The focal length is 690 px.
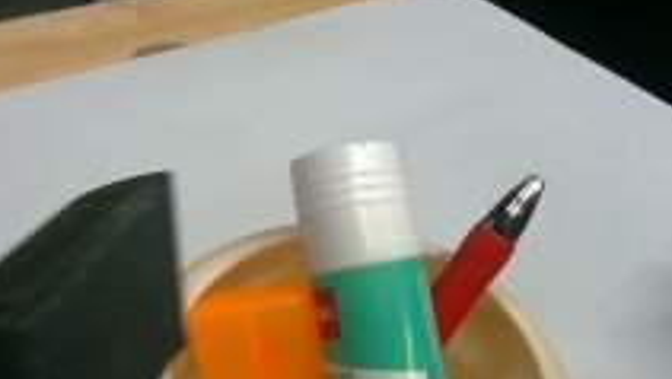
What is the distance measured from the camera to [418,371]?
137 millimetres

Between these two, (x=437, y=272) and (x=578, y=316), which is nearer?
(x=437, y=272)

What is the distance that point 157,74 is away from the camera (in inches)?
15.31

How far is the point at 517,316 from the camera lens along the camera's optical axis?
15.9 cm

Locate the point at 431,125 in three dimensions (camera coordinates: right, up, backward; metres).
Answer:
(0.056, 0.037, -0.398)

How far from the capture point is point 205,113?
37.0cm

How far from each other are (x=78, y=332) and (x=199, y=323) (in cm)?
7.1

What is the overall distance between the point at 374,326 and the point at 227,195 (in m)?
0.196

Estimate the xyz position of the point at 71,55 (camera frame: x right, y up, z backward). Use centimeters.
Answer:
(-15.4, 7.9, -42.3)

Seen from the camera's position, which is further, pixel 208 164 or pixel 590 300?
pixel 208 164

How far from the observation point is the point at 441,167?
1.210 ft

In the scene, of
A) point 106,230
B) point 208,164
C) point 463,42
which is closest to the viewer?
point 106,230

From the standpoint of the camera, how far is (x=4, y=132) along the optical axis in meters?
0.332

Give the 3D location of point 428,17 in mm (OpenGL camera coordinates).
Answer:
(69, 128, -509)

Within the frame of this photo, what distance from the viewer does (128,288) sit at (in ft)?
0.274

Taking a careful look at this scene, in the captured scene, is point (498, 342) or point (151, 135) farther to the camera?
point (151, 135)

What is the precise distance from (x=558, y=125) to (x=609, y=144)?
0.034 meters

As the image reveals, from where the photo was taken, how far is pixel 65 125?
34.2 centimetres

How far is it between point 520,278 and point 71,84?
0.247 m

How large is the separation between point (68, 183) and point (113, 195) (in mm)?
239

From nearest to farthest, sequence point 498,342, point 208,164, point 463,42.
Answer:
point 498,342 < point 208,164 < point 463,42

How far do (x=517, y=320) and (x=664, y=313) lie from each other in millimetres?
191

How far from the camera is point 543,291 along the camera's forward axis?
0.309 meters
